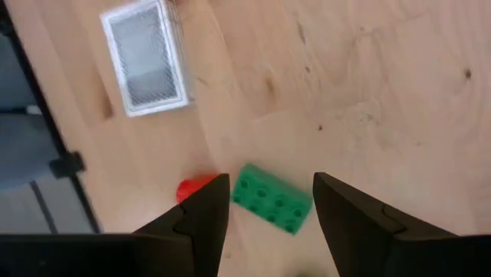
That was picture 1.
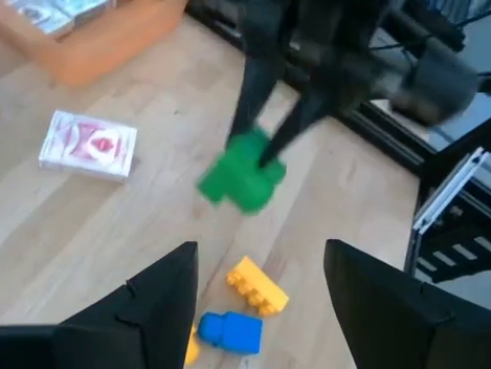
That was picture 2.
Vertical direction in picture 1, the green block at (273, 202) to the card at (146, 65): up.
